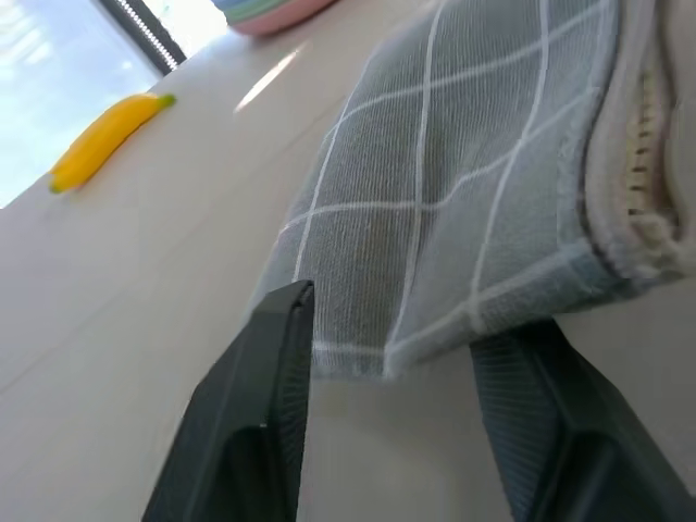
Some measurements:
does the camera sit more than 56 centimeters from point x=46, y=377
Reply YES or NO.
NO
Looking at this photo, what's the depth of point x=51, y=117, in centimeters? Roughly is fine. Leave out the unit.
78
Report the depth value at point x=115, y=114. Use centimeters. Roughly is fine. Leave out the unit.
46
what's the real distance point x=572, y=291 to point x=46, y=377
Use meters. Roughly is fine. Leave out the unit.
0.28
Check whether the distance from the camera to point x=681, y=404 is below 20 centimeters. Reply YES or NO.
YES
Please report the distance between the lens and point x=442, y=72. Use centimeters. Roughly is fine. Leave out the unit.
14
